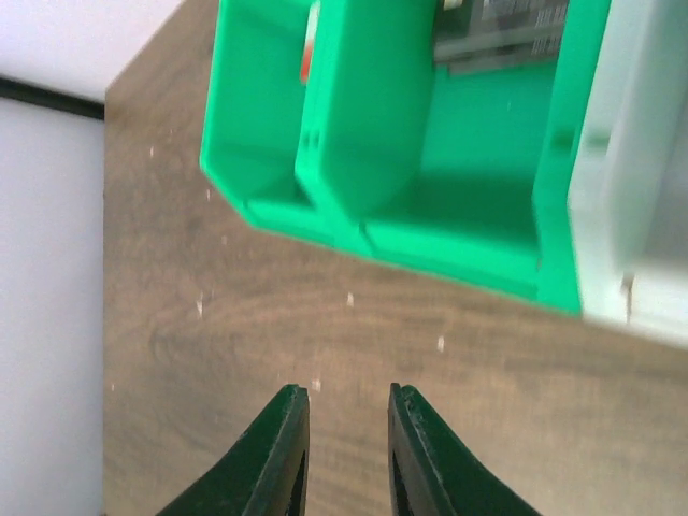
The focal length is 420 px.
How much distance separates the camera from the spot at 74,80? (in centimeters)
Its depth is about 69 cm.

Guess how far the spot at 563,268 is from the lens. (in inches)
Maybe 6 in.

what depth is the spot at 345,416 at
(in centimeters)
The camera is 30 cm from the spot at 345,416.

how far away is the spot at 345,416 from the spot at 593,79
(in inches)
Estimated: 10 in.

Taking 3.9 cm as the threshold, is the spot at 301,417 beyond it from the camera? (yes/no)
Yes

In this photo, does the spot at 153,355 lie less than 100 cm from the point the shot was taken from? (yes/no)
Yes

